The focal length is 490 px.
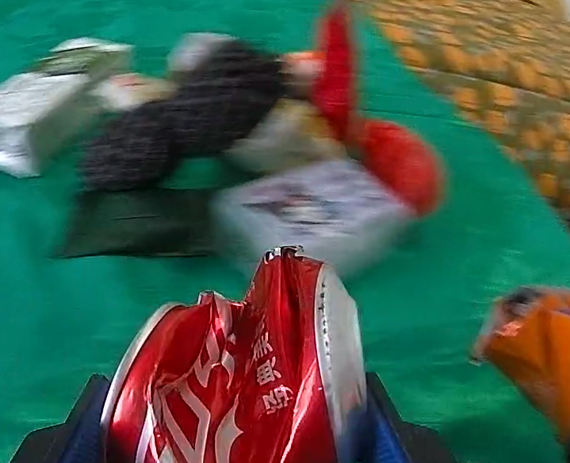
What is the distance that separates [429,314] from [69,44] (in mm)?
297

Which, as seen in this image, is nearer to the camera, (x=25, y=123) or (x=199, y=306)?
(x=199, y=306)

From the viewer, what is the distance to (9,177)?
0.836 feet

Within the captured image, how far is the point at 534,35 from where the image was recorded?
915mm

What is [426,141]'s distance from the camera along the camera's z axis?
0.40 metres

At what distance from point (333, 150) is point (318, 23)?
1.072 feet

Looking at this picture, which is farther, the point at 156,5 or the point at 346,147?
the point at 156,5

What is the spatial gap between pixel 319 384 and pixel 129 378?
3.9 cm

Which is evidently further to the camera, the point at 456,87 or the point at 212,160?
the point at 456,87

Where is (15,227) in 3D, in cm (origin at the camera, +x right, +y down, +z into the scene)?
(-14.1, -0.4, 22.9)

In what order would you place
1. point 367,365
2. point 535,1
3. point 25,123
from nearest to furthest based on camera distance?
1. point 367,365
2. point 25,123
3. point 535,1

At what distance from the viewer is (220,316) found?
11.0cm

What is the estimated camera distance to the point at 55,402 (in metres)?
0.17

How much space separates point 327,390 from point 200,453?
0.03m

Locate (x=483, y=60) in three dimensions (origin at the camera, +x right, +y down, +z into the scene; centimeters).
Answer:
(29.3, -25.2, 64.1)

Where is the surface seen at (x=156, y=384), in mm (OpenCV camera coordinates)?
(-26, 31, 94)

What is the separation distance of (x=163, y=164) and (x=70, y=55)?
136 millimetres

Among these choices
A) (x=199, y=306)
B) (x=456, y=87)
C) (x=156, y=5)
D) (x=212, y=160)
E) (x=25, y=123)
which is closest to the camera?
(x=199, y=306)

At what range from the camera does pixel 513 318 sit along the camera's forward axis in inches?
6.37

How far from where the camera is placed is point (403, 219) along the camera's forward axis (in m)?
0.26

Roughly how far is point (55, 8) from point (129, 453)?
532mm

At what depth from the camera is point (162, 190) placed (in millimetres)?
250

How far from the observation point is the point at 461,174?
1.211 ft
